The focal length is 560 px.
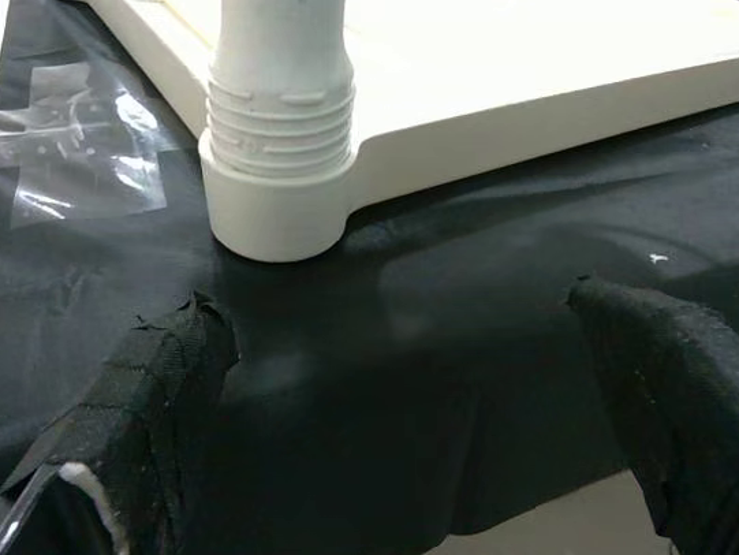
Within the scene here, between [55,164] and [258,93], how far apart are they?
0.415 feet

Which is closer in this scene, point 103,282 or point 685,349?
point 685,349

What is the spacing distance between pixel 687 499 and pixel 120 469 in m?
0.071

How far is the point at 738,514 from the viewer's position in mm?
64

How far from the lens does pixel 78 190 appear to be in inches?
8.75

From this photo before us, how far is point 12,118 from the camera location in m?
0.260

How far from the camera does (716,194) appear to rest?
25.6 centimetres

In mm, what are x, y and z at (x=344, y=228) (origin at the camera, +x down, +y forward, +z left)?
(-19, 214, 10)

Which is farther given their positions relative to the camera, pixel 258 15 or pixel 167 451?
pixel 258 15

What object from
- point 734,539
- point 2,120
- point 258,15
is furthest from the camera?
point 2,120

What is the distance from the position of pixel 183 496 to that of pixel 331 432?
0.094 meters

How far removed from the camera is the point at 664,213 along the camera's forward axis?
0.241m

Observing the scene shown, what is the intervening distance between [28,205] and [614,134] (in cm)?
27.1

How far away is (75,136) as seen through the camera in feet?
0.831

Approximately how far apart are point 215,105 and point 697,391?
0.149 meters

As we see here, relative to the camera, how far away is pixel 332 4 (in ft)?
0.499

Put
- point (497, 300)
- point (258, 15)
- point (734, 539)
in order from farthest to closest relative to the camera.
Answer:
point (497, 300) → point (258, 15) → point (734, 539)

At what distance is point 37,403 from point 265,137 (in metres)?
0.097

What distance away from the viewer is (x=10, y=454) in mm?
137

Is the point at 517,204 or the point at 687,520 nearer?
the point at 687,520

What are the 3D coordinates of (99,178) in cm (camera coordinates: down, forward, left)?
(-4.1, 22.9, 11.3)

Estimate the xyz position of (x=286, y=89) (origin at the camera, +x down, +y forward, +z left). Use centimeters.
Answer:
(-5.5, 16.0, 2.4)

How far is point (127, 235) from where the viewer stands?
0.203 m
